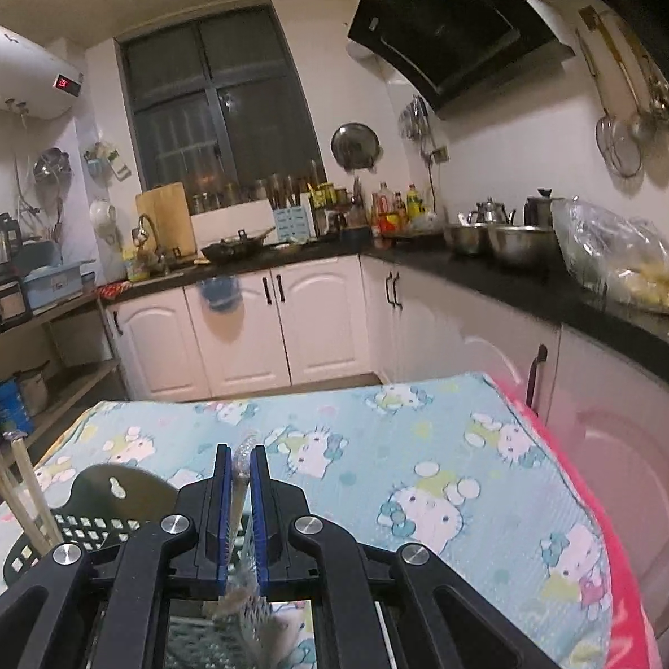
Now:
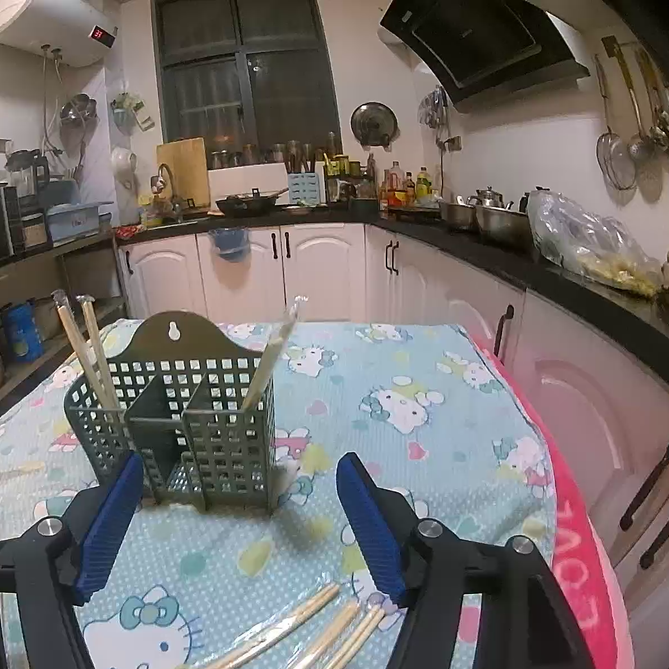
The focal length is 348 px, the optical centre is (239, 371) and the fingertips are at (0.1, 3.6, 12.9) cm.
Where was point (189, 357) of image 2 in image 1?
[142, 518]
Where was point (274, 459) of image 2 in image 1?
[271, 611]
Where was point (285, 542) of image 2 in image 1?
out of view
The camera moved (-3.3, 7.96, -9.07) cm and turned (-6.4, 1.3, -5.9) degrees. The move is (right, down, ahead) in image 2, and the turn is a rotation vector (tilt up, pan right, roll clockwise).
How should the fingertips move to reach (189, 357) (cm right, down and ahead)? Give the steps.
Match in image 1: (142, 518)
Lens distortion: too large to triangulate
Depth by eye ≈ 31.0 cm
Right of the camera = (x - centre x) · depth / focal length = (189 - 239) · 31.0 / 348 = -4.5 cm
Down from the camera = (y - centre y) · depth / focal length = (357 - 371) · 31.0 / 348 = -1.2 cm
From the fingertips = (right, down, depth) - fingertips = (-4.5, -1.2, 31.0) - (0.1, 3.6, 12.9) = (-4.6, -4.8, 18.1) cm
Between the fingers? no
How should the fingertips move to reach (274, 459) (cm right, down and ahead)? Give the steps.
Match in image 1: (271, 611)
Lens distortion: too large to triangulate
Depth by eye ≈ 32.3 cm
Right of the camera ≈ 3.3 cm
Down from the camera ≈ 8.4 cm
From the fingertips = (right, down, depth) - fingertips = (3.3, 8.4, 32.3) - (0.1, 3.6, 12.9) = (3.2, 4.8, 19.4) cm
Between the fingers? no
